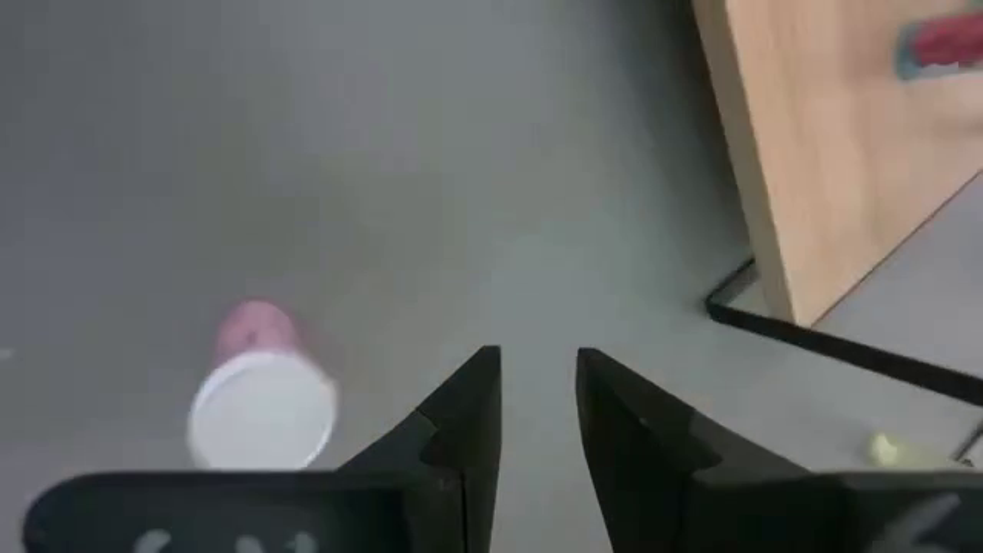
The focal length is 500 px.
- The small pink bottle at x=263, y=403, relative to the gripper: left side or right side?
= left
